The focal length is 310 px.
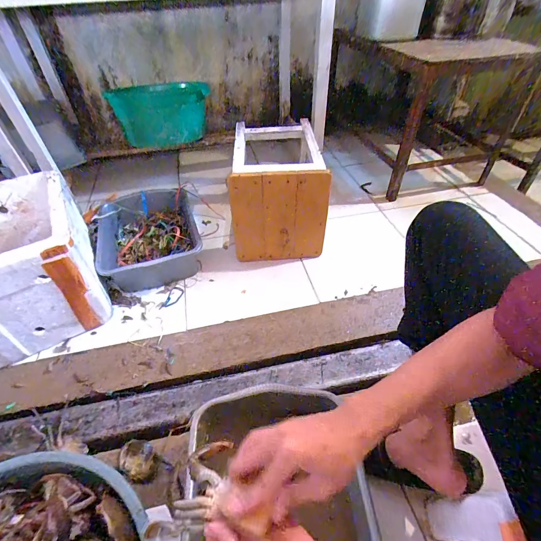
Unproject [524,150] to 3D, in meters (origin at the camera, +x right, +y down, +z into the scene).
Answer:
(1.264, -0.597, 1.569)

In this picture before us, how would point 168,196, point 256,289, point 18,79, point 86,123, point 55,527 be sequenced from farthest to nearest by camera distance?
point 86,123, point 18,79, point 168,196, point 256,289, point 55,527

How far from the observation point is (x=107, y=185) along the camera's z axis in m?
1.44

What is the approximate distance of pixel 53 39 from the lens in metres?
1.19

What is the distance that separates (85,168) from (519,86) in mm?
1857

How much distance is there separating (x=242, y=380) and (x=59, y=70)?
144.0 cm

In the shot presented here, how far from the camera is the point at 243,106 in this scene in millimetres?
1489

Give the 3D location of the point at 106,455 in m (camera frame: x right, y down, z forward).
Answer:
(-0.339, 0.382, 0.634)

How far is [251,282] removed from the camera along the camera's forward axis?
94.9cm

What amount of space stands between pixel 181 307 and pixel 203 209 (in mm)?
449

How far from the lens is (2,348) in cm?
74.0

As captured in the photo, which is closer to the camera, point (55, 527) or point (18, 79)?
point (55, 527)

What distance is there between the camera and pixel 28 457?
1.529 ft

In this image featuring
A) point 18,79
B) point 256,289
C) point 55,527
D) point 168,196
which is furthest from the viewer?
point 18,79

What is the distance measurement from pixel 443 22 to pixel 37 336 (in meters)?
1.69

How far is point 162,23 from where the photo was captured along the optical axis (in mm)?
1140

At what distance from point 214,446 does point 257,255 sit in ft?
2.19

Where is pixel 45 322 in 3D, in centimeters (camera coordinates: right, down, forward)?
(-55.7, 12.9, 76.2)

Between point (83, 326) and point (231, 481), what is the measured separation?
0.69 metres

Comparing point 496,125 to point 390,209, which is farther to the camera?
point 496,125

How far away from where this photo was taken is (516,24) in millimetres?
1249

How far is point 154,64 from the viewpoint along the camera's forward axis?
52.86 inches

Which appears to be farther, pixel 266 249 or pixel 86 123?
pixel 86 123
